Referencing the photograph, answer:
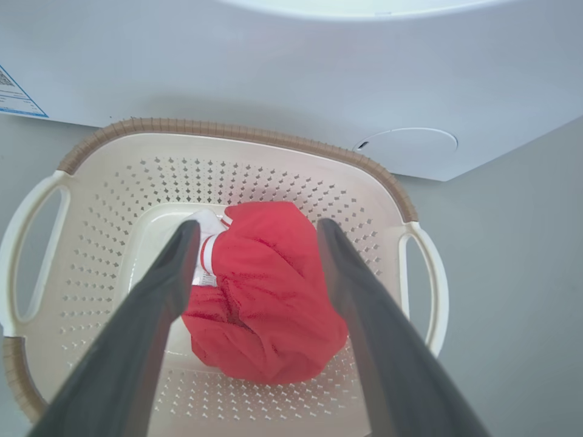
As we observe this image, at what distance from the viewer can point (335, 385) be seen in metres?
0.291

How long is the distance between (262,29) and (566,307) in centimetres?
58.4

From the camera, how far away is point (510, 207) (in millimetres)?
509

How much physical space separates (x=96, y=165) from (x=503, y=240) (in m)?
0.560

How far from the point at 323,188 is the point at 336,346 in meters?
0.156

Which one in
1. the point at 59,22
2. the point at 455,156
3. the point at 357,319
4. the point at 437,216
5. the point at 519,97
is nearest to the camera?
the point at 357,319

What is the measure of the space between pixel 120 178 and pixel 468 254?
0.478 meters

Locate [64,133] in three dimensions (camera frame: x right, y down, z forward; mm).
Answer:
(-290, -109, 352)

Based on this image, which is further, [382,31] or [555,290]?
[555,290]

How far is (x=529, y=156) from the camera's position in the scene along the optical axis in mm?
553

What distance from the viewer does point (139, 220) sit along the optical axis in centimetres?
35.3

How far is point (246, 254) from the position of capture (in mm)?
303

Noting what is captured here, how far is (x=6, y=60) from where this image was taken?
0.242 metres

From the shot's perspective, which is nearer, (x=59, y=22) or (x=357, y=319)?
(x=357, y=319)

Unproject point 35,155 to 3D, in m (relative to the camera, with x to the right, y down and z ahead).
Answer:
(-0.318, -0.078, 0.337)

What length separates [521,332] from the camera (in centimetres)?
44.7

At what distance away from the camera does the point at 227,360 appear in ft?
0.925

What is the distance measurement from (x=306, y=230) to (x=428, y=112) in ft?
0.540

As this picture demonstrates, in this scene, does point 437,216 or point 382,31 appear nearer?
point 382,31

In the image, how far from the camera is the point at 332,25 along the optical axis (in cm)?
20.4

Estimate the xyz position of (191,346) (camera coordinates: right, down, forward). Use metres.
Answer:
(-0.113, 0.146, 0.333)

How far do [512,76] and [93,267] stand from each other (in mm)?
402

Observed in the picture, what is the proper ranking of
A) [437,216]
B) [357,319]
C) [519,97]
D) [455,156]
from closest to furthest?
[357,319] → [519,97] → [455,156] → [437,216]
